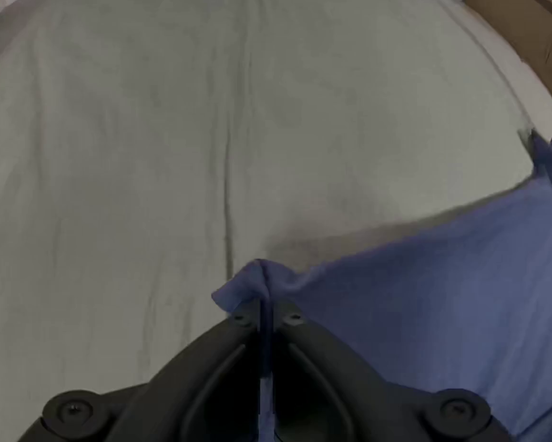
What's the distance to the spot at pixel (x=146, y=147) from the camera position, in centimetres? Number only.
18.9

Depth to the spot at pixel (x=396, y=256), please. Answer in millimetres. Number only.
186

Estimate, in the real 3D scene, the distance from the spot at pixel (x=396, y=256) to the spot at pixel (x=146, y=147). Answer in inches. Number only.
8.1

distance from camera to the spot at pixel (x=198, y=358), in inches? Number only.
2.8

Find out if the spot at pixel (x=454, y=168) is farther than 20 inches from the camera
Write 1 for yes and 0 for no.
0

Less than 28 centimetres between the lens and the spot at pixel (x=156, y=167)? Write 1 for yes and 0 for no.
1

